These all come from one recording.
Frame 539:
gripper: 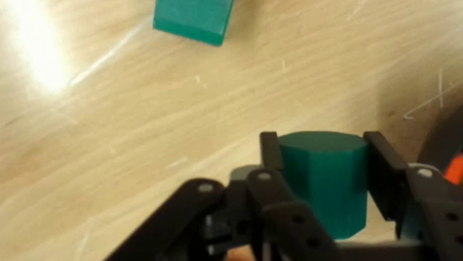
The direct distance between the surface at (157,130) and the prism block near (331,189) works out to 15.2 centimetres.
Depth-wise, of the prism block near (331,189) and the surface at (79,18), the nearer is the prism block near (331,189).
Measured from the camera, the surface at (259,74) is 24.7 centimetres away.
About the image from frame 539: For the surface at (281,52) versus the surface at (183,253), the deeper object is the surface at (281,52).
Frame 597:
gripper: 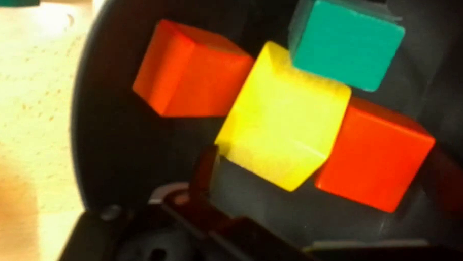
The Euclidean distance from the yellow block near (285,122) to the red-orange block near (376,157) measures 4.2 centimetres.
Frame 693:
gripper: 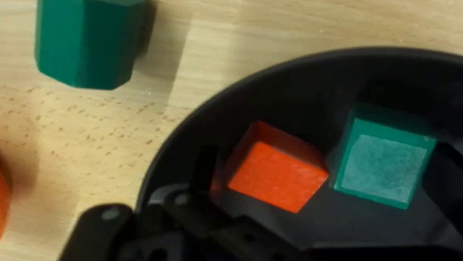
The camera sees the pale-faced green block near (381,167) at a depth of 13.7 centimetres.
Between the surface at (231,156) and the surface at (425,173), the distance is 8.5 centimetres.
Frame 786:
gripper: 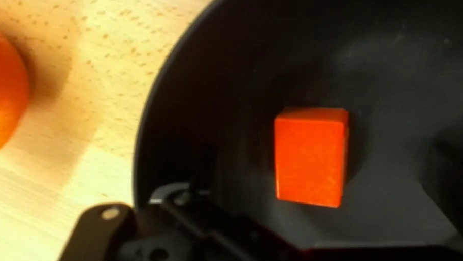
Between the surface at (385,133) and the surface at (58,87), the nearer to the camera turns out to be the surface at (385,133).
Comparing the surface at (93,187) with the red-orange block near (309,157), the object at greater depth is the surface at (93,187).
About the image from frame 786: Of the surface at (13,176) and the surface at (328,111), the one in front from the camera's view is the surface at (328,111).
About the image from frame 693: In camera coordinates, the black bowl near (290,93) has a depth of 15.8 centimetres.
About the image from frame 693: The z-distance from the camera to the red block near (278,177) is 15.3 centimetres.
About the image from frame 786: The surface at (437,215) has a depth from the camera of 15.7 centimetres.
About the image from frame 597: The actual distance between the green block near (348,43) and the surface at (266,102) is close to 3.8 centimetres.
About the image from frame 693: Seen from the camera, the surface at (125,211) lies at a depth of 10.8 centimetres.
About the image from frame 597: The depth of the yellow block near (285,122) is 14.5 centimetres.
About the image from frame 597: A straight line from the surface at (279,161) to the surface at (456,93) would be 8.9 centimetres long.
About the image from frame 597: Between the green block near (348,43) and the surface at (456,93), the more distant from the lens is the surface at (456,93).
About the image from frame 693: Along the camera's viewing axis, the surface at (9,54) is 21.2 centimetres out.
